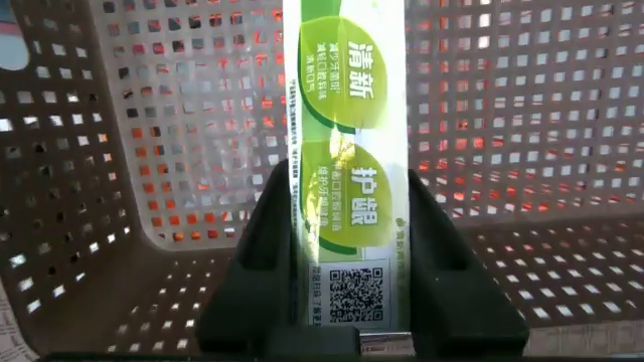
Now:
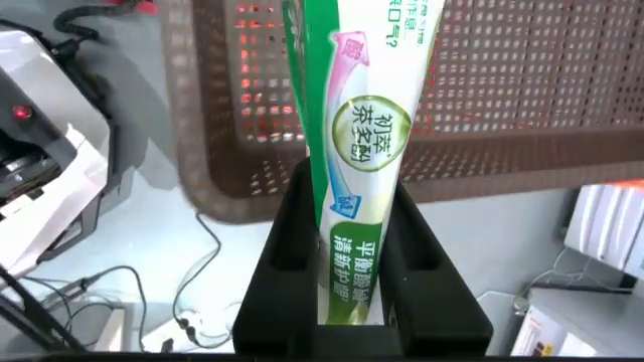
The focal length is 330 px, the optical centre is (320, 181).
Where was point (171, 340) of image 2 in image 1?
out of view
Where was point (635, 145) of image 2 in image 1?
out of view
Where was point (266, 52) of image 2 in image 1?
[184, 177]
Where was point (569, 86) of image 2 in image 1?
out of view
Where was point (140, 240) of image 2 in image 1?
hidden
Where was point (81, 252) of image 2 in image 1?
hidden
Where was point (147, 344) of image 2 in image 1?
out of view
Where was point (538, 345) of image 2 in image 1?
out of view
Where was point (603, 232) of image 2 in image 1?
out of view
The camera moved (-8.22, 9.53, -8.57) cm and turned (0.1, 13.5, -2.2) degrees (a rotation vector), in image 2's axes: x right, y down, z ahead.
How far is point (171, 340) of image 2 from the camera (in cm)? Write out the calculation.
Same point in image 1: out of view, so can't triangulate
Depth: about 112.5 cm
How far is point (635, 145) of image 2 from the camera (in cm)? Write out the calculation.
Same point in image 1: out of view, so can't triangulate
Depth: about 32.3 cm
